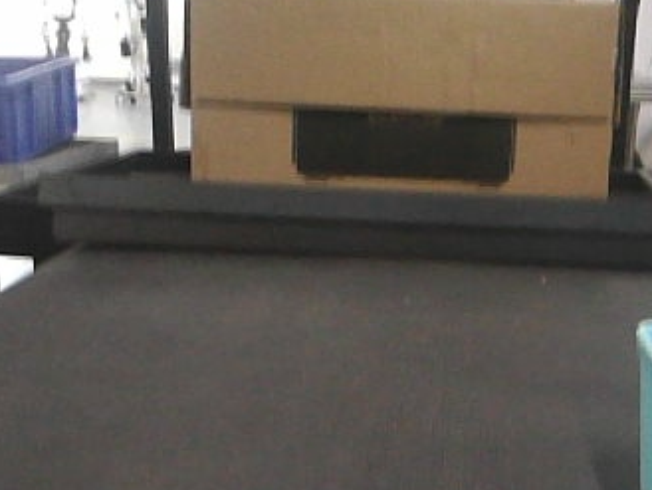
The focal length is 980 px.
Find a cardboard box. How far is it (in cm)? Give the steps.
Pixel: (478, 82)
Edges: (193, 77), (613, 97)
Apparent span = √((613 - 193)² + (97 - 77)²) = 420 px
Actual span ≈ 46.7 cm
Depth = focal length × actual span / apparent span = 980 × 46.7 / 420 = 109.0 cm
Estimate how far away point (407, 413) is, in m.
0.662
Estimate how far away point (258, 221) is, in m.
1.108
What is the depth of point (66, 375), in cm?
72.5
